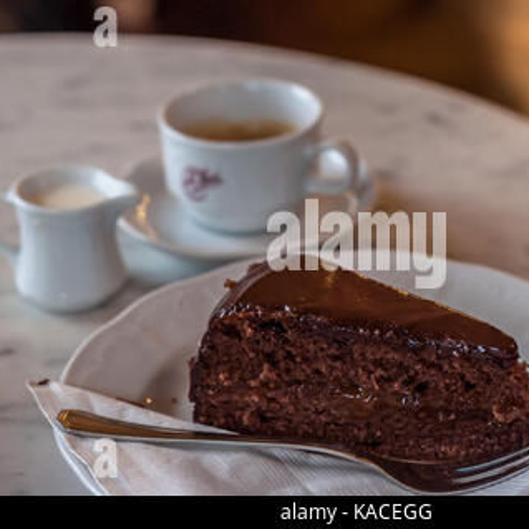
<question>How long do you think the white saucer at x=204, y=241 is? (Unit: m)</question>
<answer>Looks like 0.111 m.</answer>
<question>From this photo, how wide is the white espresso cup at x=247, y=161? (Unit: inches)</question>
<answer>Around 3.3 in, I'd say.</answer>
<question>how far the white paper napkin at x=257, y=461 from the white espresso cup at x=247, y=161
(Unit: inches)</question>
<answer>Estimated: 6.7 in.</answer>
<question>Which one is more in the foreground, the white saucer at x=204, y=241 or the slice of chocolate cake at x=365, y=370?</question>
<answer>The slice of chocolate cake is in front.</answer>
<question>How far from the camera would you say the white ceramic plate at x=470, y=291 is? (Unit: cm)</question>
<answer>Approximately 56.1 cm.</answer>
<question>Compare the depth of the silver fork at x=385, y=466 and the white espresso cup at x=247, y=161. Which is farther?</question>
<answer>Farther: the white espresso cup</answer>
